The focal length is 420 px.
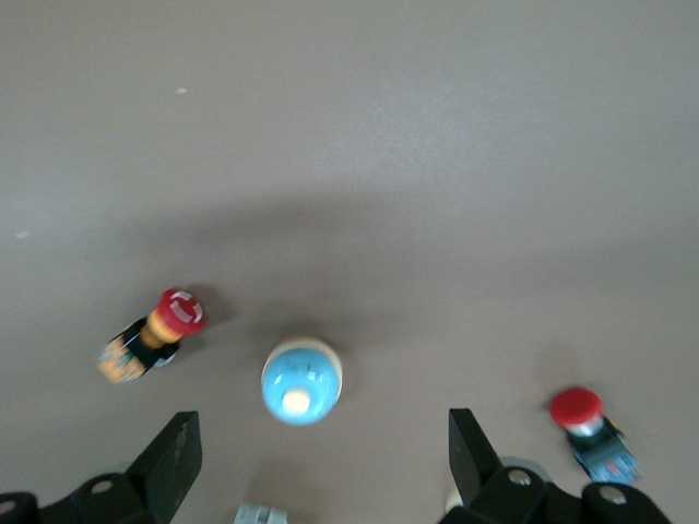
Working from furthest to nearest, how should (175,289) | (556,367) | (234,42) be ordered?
(556,367)
(175,289)
(234,42)

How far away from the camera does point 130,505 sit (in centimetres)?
9.5

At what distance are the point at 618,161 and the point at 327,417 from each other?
0.998 feet

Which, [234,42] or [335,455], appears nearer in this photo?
[234,42]

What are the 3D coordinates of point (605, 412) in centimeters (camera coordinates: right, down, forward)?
(21.3, 12.5, 35.2)

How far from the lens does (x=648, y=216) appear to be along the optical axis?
0.319 m

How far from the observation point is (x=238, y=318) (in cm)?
33.8

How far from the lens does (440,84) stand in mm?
303

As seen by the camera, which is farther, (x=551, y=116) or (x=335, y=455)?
(x=335, y=455)

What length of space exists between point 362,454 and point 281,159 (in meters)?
0.253

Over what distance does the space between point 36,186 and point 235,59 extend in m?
0.180

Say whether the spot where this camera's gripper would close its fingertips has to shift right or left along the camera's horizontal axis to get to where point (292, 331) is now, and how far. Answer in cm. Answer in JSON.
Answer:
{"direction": "left", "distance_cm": 3.7}

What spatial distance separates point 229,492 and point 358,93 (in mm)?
350

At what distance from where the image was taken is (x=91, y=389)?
0.351 m

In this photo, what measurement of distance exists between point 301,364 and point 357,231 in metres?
0.108

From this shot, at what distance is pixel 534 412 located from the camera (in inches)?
13.86

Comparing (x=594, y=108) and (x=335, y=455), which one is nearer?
(x=594, y=108)

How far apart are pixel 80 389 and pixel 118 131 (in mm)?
214

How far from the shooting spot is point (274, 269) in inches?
13.01

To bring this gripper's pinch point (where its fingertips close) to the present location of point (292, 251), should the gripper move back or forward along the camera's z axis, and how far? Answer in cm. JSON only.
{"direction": "forward", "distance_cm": 16.4}

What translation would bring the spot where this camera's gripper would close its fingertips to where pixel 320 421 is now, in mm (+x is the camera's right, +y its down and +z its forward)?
(-16, 74, 192)

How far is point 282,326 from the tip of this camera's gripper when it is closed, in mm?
182

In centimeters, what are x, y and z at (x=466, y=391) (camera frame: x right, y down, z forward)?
(9.5, 10.6, 34.9)

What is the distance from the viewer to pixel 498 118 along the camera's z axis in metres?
0.306

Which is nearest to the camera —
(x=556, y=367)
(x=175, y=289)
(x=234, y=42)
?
(x=234, y=42)

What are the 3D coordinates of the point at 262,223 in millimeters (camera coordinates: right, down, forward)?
(-68, -31, 323)

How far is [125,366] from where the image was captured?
316mm
